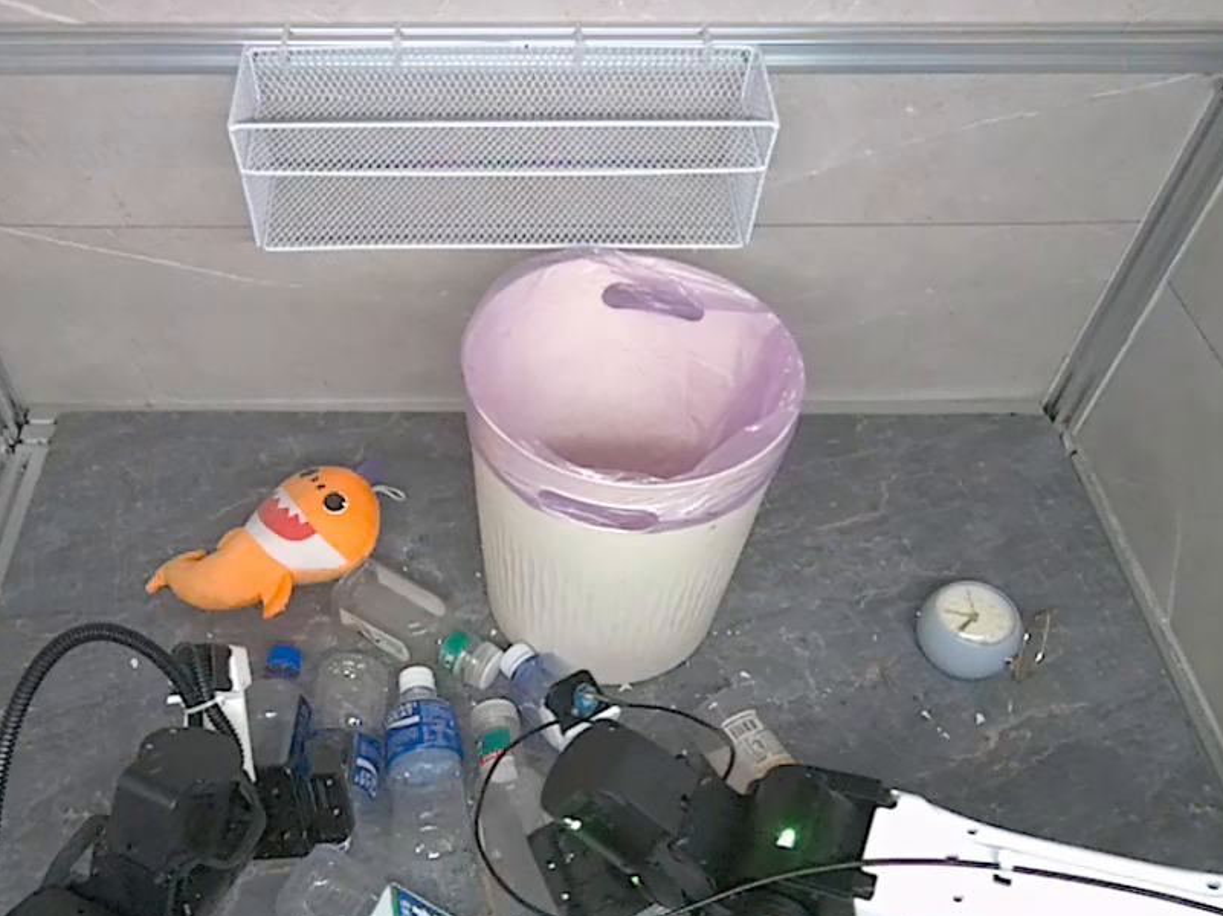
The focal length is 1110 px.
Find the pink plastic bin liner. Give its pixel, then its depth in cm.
(625, 388), 101.4 cm
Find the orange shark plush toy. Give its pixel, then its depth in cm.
(316, 522), 102.1 cm
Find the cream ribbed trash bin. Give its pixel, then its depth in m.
(617, 600), 0.888 m
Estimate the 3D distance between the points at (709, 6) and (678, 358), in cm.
29.0
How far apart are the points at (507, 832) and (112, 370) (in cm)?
67.9
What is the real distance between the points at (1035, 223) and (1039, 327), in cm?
13.4
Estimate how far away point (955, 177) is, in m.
1.042
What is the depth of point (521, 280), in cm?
91.2
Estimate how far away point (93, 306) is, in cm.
115.0
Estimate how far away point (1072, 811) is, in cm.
93.8
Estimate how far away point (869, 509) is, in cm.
115.0
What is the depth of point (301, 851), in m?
0.716
